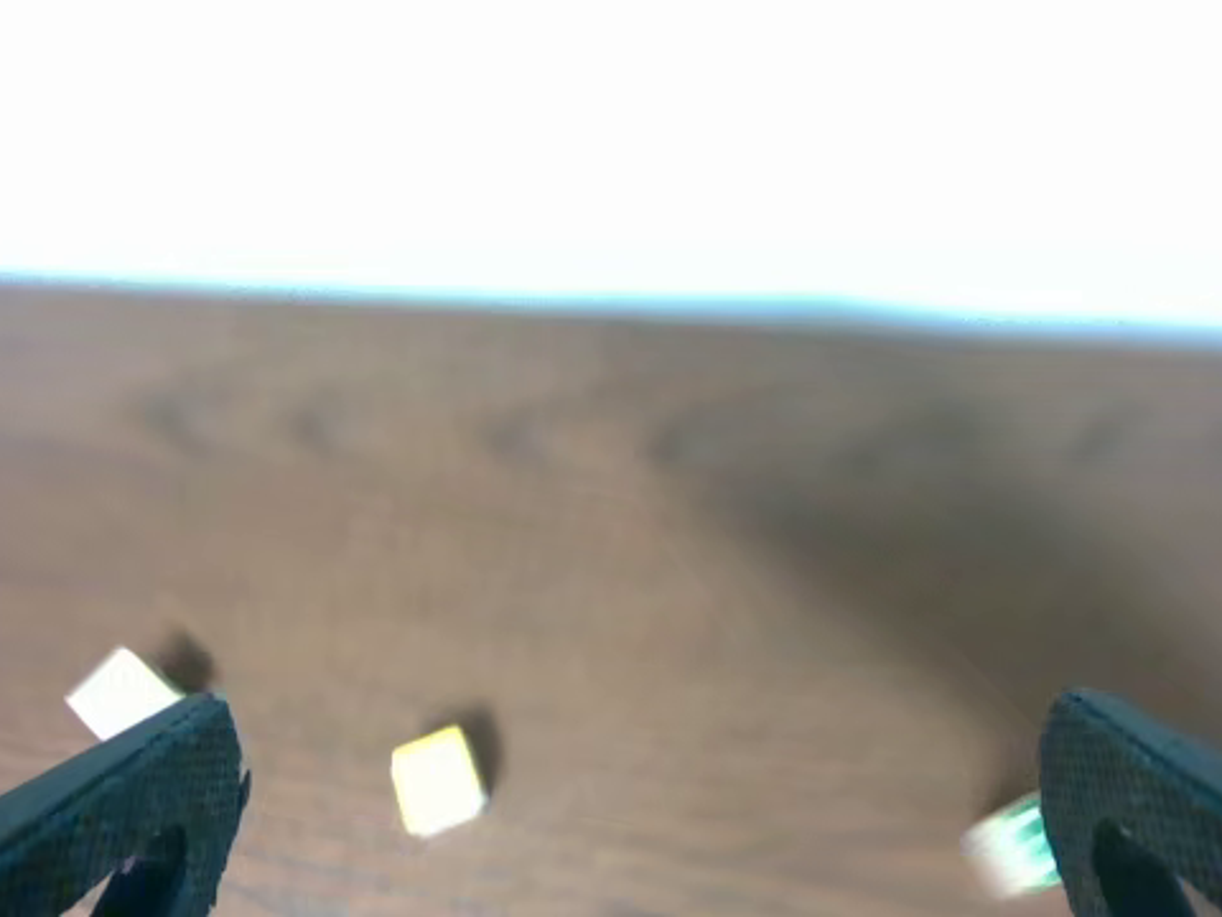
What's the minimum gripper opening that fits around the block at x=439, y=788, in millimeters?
35
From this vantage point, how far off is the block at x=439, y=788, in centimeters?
35.6
